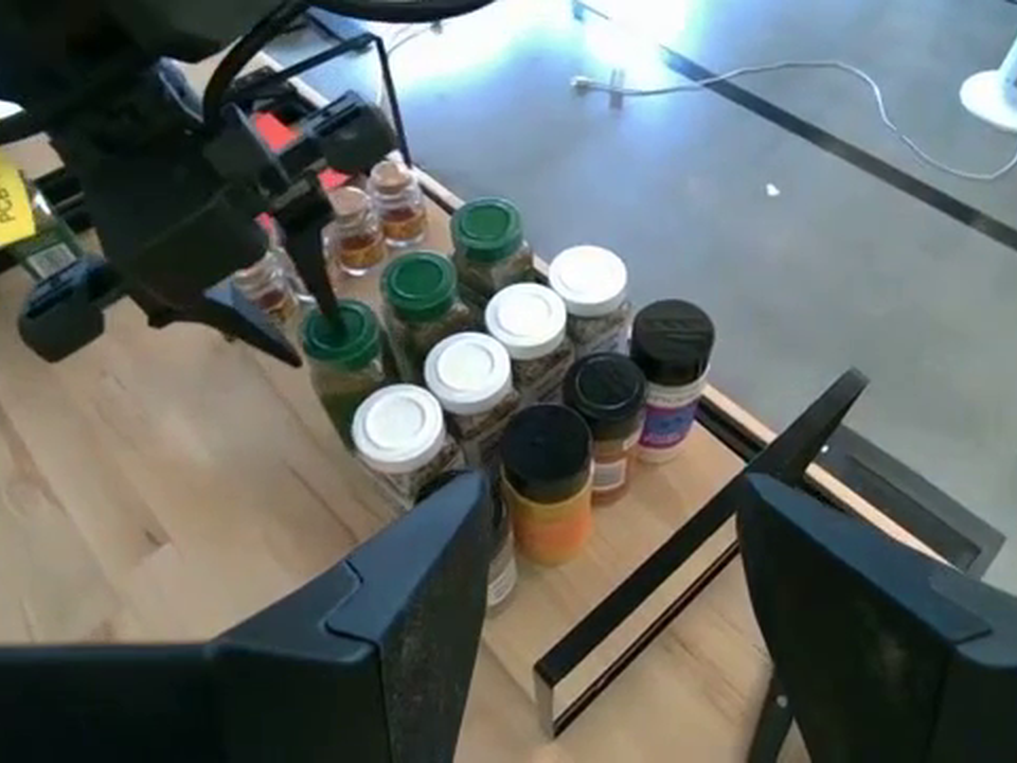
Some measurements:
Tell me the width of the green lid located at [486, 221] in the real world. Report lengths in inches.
1.7 in
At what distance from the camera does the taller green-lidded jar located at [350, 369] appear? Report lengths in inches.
14.7 in
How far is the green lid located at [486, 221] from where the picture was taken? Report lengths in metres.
0.418 m
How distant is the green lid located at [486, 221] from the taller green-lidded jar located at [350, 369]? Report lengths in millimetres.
123 mm
